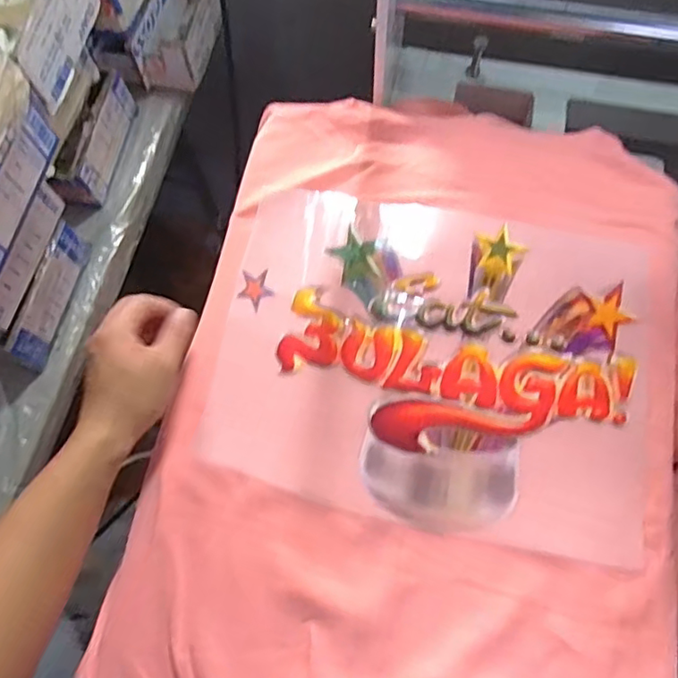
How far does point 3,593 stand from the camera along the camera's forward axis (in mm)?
357

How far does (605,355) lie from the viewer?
0.50 metres

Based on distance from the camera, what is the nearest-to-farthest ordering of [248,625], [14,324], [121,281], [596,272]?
[248,625]
[596,272]
[14,324]
[121,281]

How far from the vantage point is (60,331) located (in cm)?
66.3

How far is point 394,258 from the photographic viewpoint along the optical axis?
529 millimetres

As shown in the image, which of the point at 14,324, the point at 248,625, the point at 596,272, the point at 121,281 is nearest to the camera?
the point at 248,625

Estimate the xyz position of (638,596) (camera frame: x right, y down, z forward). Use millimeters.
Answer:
(215, 184, 439)

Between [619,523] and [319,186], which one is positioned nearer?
[619,523]

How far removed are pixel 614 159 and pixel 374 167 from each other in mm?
226

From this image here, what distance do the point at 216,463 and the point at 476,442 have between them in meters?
0.21

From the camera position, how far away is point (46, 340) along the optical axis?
2.111 ft

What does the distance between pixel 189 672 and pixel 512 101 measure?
2.259 ft

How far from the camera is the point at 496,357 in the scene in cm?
50.2

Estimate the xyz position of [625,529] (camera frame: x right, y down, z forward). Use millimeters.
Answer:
(217, 143, 458)

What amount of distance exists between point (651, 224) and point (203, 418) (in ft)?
1.42

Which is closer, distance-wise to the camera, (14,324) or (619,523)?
(619,523)

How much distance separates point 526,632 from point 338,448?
0.19 meters

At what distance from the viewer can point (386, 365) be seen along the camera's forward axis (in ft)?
1.64

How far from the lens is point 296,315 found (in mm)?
519

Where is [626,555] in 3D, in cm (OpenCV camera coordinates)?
(21.3, 16.0, 44.9)

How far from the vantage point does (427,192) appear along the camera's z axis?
54.4 cm

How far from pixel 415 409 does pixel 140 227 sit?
442mm

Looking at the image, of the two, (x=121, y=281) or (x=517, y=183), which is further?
(x=121, y=281)
